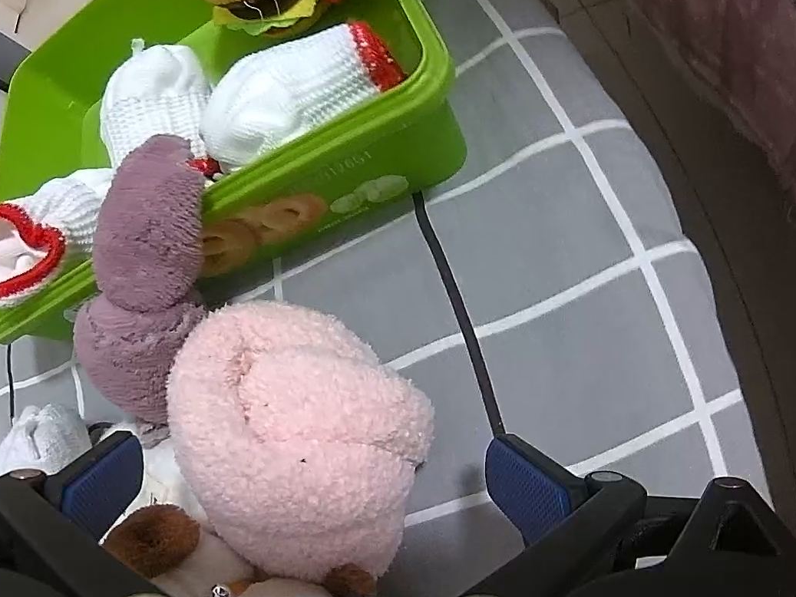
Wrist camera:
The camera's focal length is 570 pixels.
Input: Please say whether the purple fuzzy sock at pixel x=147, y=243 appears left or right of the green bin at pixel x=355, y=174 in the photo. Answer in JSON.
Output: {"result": "left"}
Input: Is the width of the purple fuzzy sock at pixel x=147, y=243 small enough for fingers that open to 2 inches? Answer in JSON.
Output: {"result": true}
